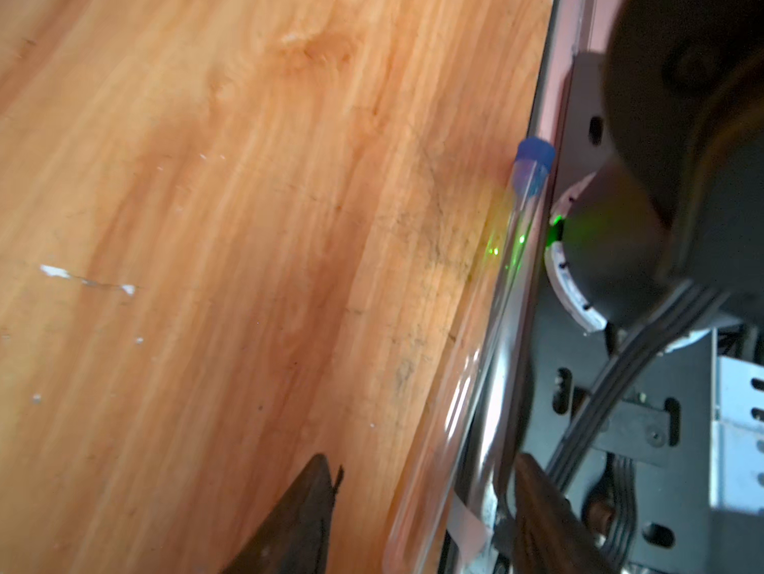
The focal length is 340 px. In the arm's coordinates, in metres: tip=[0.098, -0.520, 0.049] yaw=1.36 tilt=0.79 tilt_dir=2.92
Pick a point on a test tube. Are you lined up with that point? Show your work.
Test tube: at (454, 394)
Going straight down, the gripper lands at: (423, 454)
Offset right in the picture ≈ 0.011 m
Offset up in the picture ≈ 0.020 m
Picture right, in the arm's axes = (cos(yaw), sin(yaw)) = (cos(1.36), sin(1.36)) = (0.209, 0.978)
Picture up, in the arm's axes = (-sin(yaw), cos(yaw)) = (-0.978, 0.209)
Move = offset right × picture right + offset up × picture up = 0.011 × (0.209, 0.978) + 0.020 × (-0.978, 0.209) = (-0.017, 0.015) m
Goal = tip + move = (0.098, -0.520) + (-0.017, 0.015) = (0.081, -0.505) m
Distance to move = √((-0.017)² + 0.015²) = 0.023 m
Lined up (within 0.02 m)? 0.023 ≥ 0.02, so no
